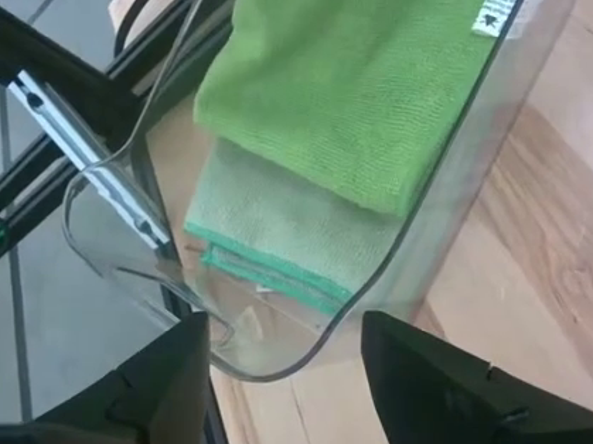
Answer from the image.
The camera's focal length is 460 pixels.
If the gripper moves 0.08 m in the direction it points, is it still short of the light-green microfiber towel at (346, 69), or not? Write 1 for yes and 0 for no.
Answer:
1
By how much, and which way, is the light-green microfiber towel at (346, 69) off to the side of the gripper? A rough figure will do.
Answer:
right 0.04 m
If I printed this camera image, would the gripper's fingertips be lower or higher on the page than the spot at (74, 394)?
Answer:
higher
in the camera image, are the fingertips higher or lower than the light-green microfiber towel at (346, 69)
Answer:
lower
